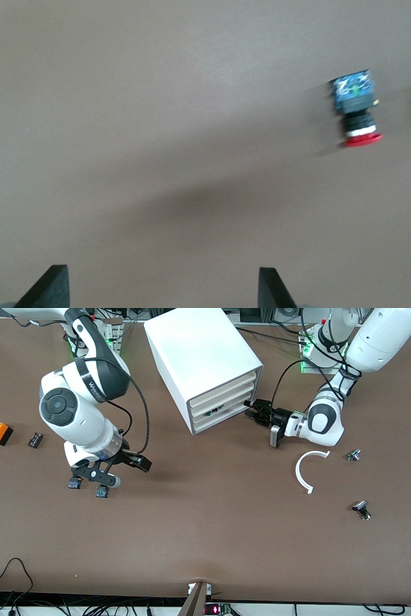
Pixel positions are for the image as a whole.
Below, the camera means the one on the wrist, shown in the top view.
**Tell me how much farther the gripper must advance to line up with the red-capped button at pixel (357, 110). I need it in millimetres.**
190 millimetres.

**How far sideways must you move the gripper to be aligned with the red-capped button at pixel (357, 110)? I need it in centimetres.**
19.4 centimetres to the right.

